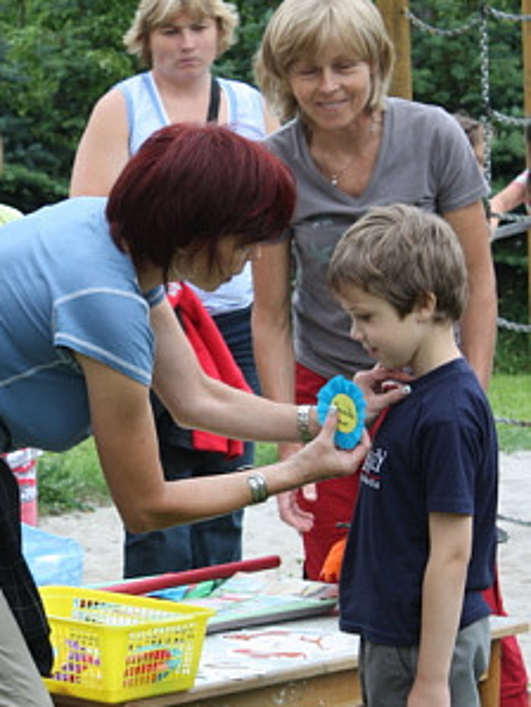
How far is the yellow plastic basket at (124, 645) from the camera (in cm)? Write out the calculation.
Edge pixels: (40, 593), (208, 620)
True size ~ 32.6 cm
Apparent size = sqrt((208 - 40)**2 + (620 - 593)**2) = 170 px
Focal length ~ 1840 px
Distance = focal length * true size / apparent size = 1840 * 32.6 / 170 = 352.8 cm
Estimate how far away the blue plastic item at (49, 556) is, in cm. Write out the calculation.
Edge pixels: (40, 528), (40, 587)
True size ~ 16.7 cm
Apparent size = 587 - 528 = 59 px
Distance = focal length * true size / apparent size = 1840 * 16.7 / 59 = 520.8 cm
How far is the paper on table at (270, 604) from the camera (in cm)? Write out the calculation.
Edge pixels: (205, 608), (334, 586)
True size ~ 30.4 cm
Apparent size = sqrt((334 - 205)**2 + (608 - 586)**2) = 131 px
Distance = focal length * true size / apparent size = 1840 * 30.4 / 131 = 427.0 cm
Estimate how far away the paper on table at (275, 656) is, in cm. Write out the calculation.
Edge pixels: (200, 665), (354, 640)
True size ~ 33.4 cm
Apparent size = sqrt((354 - 200)**2 + (665 - 640)**2) = 156 px
Distance = focal length * true size / apparent size = 1840 * 33.4 / 156 = 393.9 cm
